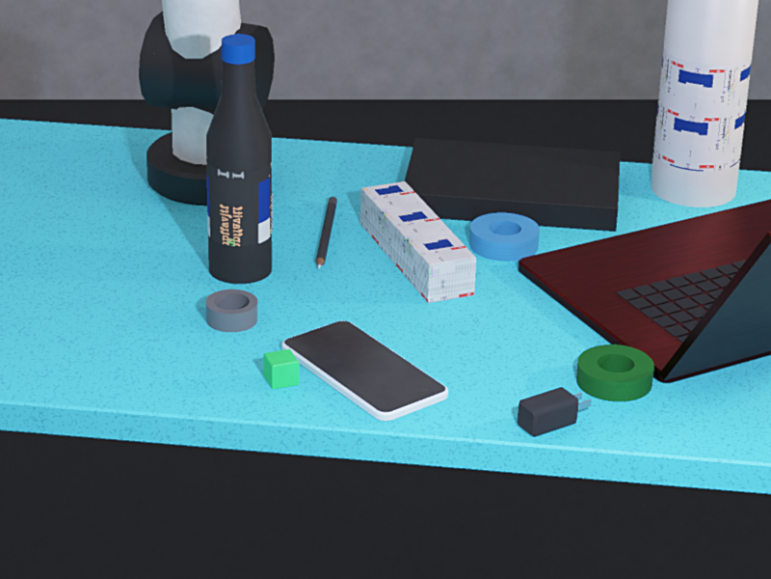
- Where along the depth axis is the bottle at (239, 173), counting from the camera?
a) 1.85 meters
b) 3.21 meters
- a
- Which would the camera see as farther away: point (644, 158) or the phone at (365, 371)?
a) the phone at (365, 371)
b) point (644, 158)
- b
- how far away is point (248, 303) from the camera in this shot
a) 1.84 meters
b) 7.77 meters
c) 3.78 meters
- a
